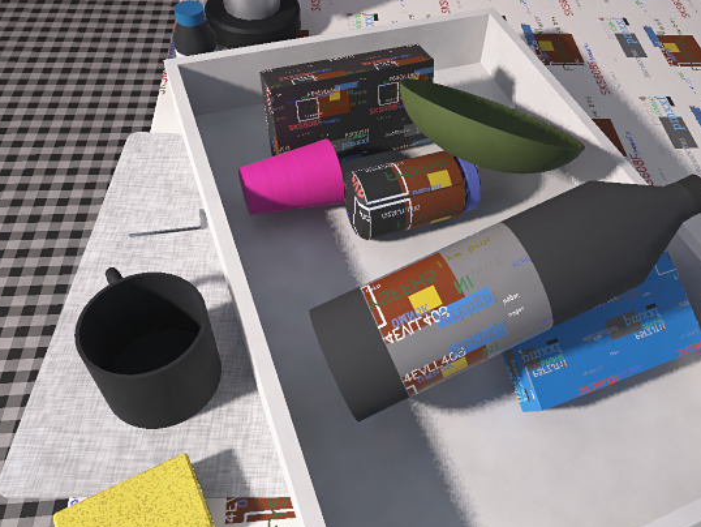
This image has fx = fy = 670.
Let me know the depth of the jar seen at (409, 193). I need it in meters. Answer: Looks like 0.623 m.
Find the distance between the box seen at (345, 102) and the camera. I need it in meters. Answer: The depth is 0.676 m.
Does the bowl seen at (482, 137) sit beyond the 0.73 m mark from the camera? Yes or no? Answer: no
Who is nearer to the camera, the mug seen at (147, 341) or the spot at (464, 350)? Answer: Should be the spot at (464, 350).
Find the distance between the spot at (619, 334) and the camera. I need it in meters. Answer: Roughly 0.542 m from the viewpoint.
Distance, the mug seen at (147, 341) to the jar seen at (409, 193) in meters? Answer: About 0.264 m apart.
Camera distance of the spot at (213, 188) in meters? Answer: I'd estimate 0.606 m.
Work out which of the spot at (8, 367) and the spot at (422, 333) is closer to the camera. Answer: It's the spot at (422, 333).
